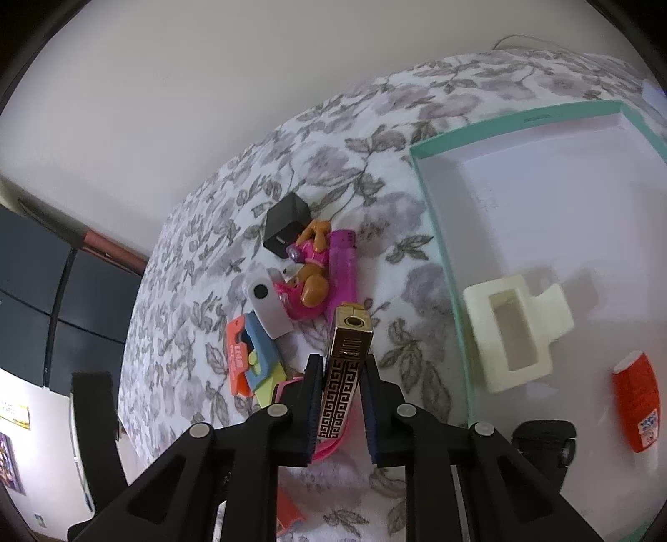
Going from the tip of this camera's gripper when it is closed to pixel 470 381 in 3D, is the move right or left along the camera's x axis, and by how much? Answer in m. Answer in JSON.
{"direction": "right", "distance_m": 0.058}

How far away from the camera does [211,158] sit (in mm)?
521

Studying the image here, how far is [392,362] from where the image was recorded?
6.02 inches

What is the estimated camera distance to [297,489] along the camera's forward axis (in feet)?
0.50

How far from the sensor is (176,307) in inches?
14.72

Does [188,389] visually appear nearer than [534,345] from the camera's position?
No

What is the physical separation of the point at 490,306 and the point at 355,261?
102 millimetres

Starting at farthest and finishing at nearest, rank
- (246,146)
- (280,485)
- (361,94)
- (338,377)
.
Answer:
(246,146) → (361,94) → (280,485) → (338,377)

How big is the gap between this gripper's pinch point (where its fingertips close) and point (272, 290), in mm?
69

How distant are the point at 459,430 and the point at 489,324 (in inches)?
2.01

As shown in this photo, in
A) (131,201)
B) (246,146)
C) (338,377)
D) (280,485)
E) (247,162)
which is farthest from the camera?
(131,201)

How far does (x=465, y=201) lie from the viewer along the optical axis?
6.11 inches

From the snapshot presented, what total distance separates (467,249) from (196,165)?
26.91 inches

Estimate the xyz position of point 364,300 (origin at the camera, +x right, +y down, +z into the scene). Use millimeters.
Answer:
(18, 5, 180)

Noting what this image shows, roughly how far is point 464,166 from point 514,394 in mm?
163

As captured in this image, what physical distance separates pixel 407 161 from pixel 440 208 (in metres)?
0.07

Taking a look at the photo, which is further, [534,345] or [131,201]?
[131,201]

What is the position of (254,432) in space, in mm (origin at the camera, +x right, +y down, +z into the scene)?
(-25, 42, 66)

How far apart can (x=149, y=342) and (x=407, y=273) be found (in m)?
0.53

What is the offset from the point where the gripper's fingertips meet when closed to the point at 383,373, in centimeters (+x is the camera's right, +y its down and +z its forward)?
(2.7, 1.3, 2.4)

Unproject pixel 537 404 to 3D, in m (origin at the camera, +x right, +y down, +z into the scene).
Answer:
(0.104, 0.057, 0.094)

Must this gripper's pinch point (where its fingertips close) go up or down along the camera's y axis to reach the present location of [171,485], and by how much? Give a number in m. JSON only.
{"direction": "down", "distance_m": 0.018}

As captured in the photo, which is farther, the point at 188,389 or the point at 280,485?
the point at 188,389

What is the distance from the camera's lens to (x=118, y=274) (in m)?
1.12

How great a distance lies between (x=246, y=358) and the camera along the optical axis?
7.90 inches

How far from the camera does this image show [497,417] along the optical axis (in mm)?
104

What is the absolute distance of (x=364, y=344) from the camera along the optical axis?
0.10 m
